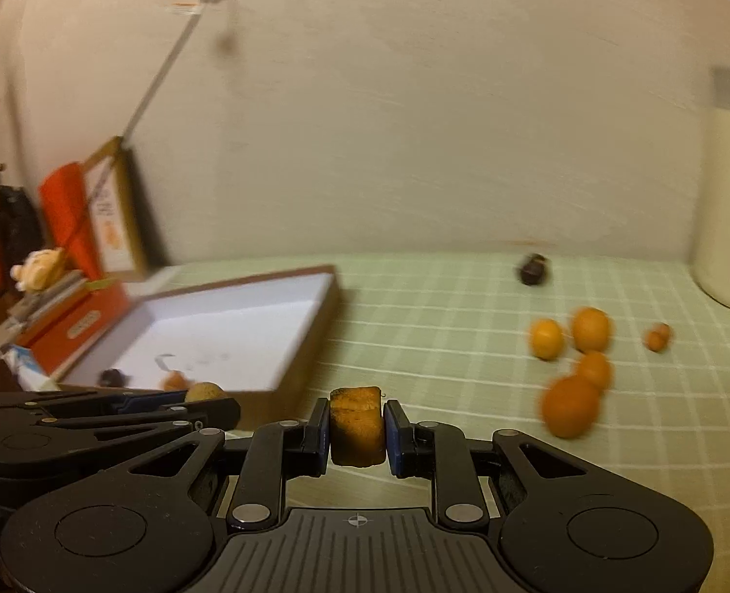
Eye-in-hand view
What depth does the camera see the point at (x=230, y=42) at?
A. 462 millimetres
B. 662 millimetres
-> A
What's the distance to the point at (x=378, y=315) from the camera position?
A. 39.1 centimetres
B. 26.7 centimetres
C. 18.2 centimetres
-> A
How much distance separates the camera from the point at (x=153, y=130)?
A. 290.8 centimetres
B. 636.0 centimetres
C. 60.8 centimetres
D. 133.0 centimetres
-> C
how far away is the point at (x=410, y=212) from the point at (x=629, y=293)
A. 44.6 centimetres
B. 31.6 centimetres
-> B
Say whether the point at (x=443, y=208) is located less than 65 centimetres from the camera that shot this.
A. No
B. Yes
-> B
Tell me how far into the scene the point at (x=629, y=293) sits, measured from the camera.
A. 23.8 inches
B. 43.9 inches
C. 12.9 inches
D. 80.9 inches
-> C
